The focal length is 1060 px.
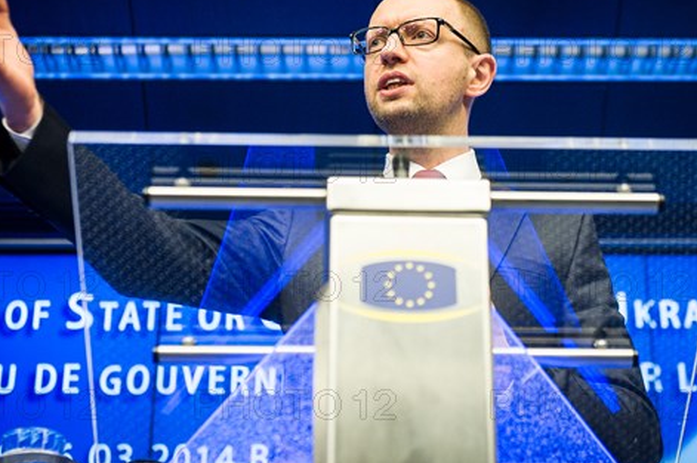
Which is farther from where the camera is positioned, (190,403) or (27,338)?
(27,338)

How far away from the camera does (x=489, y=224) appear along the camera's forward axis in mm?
887

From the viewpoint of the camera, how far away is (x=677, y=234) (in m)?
0.93

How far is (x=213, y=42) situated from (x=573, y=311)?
2.37 meters

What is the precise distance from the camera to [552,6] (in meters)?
3.11

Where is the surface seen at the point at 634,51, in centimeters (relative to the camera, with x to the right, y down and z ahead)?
(86, -55, 320)

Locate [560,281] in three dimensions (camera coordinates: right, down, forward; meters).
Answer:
(0.20, 0.05, 1.00)

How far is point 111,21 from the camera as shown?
3127 millimetres

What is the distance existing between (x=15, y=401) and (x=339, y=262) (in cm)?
237

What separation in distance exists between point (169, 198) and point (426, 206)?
21 centimetres

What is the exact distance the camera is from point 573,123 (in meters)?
3.37

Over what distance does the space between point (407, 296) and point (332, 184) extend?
0.11 metres

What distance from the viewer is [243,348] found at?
0.89 m

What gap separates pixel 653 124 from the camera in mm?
3360

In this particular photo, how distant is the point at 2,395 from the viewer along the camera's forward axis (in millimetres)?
2983

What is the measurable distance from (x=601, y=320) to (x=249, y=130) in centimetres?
250

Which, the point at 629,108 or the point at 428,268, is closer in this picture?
the point at 428,268

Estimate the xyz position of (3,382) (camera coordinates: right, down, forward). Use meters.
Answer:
(-0.98, 0.43, 3.00)

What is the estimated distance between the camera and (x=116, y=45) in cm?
317

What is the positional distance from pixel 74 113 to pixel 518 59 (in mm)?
1399
